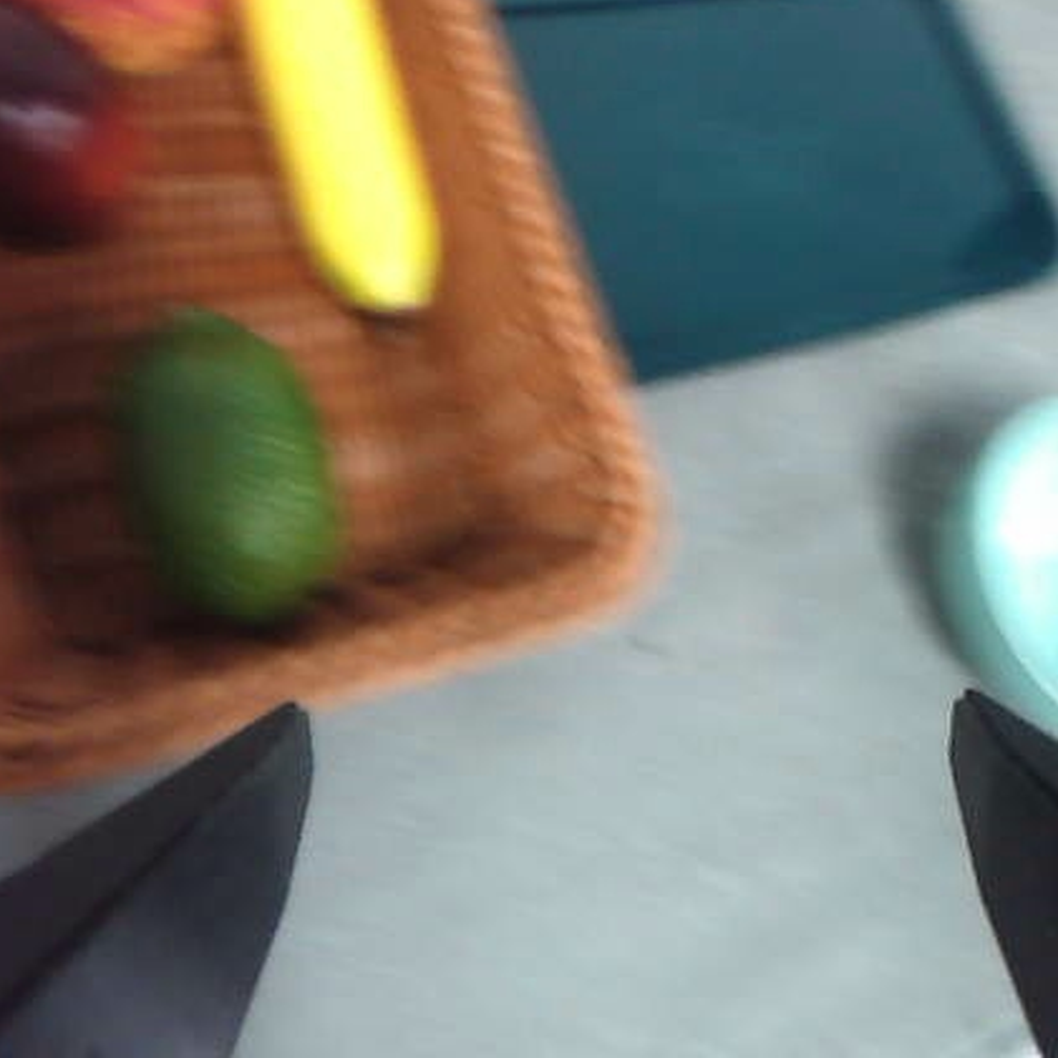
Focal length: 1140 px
What's the range from the camera to the brown wicker basket at (545, 482)? Give it in millimetres.
344 mm

How long is the avocado at (227, 467) from one end to the other? Give it in millimetres.
87 mm

